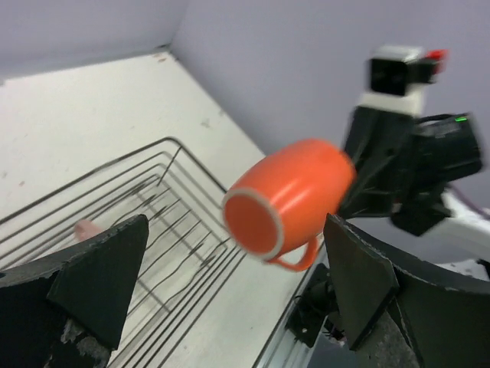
sideways alignment to the orange cup	right 0.03 m
sideways alignment to the handle at column 308, row 258	right 0.06 m
viewer distance to the orange cup	0.20 m
